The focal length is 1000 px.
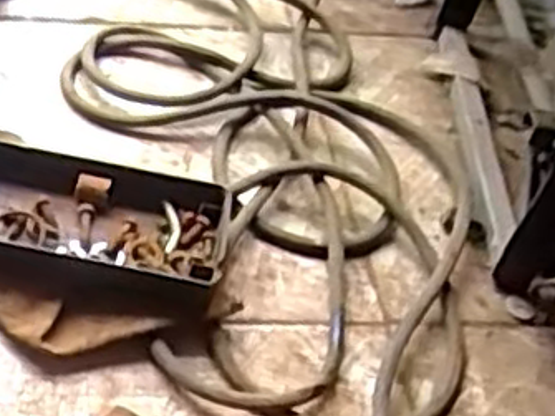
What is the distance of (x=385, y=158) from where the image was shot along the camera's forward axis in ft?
2.490

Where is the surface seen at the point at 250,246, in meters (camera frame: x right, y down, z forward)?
(-0.018, 0.025, 0.671)

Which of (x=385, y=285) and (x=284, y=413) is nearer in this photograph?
(x=284, y=413)

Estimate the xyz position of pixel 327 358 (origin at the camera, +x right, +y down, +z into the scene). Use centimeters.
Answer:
(2.9, 9.2, 62.5)

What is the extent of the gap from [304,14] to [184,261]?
315 millimetres

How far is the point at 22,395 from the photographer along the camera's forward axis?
551 mm

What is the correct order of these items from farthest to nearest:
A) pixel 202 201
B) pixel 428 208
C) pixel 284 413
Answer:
pixel 428 208, pixel 202 201, pixel 284 413

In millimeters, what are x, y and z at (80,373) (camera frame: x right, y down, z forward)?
(-114, 97, 568)

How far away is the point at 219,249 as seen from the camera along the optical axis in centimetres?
64.0

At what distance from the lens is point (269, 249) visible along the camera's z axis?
2.212ft

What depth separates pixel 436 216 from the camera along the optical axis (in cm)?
73.1

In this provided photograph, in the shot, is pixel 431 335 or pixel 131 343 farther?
pixel 431 335

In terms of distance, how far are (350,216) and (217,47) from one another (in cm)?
19.4

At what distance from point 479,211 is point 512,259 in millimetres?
54

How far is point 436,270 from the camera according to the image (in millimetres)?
685

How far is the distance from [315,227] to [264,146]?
0.080 meters

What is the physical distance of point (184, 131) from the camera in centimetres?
74.2

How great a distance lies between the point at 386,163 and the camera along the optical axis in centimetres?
75.5

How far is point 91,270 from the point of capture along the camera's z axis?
57.9 cm

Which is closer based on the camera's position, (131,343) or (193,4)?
(131,343)

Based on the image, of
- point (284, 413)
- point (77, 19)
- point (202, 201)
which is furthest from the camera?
point (77, 19)

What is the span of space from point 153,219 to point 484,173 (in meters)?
0.270

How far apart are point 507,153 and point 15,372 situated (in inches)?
16.68
